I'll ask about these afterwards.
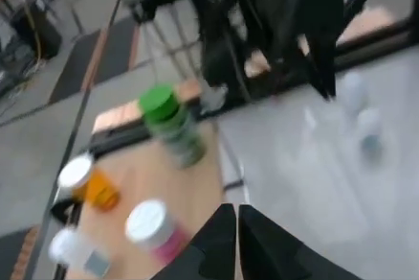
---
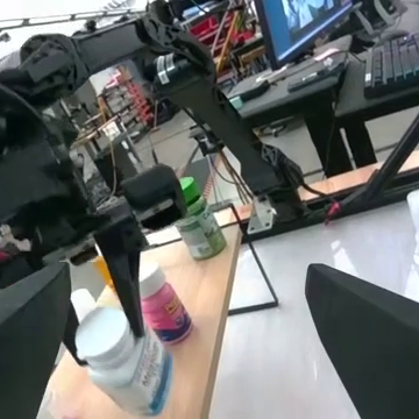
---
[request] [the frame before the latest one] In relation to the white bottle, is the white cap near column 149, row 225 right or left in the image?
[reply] Right
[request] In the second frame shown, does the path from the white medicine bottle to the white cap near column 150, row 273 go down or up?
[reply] Up
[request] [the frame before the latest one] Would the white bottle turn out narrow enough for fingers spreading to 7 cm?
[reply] Yes
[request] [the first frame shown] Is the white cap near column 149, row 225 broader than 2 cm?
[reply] Yes
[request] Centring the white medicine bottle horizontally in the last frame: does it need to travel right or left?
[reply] Right
